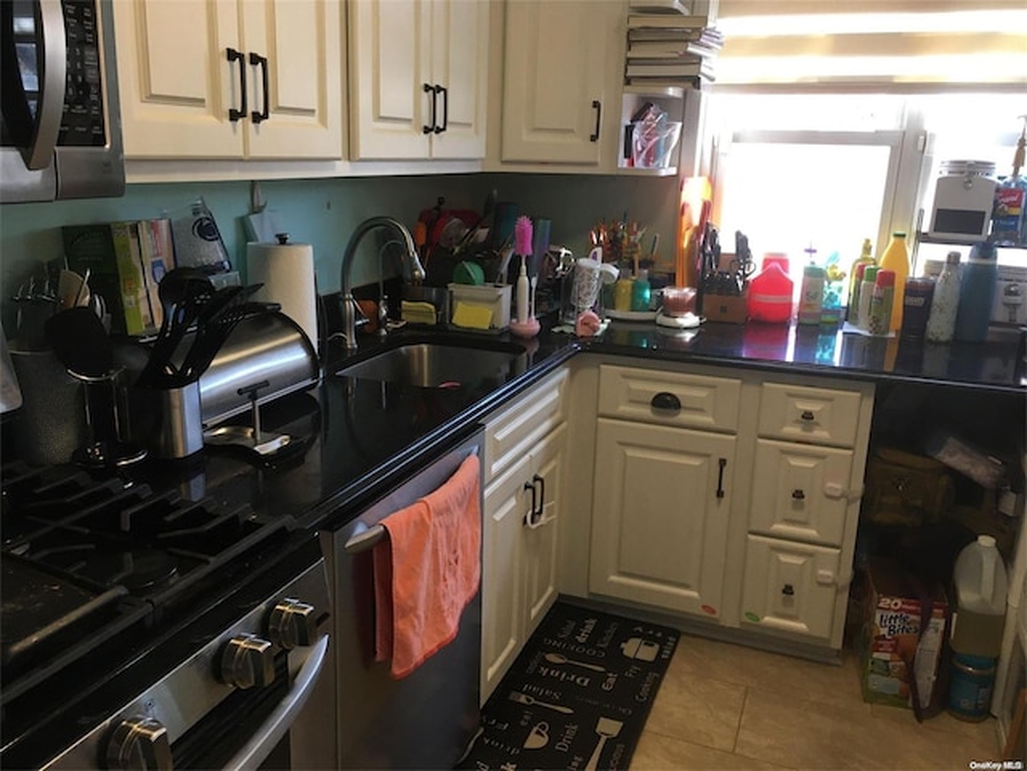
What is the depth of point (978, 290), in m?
2.588
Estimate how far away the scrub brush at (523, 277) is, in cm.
259.8
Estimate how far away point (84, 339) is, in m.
1.372
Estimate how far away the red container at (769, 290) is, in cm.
280.7
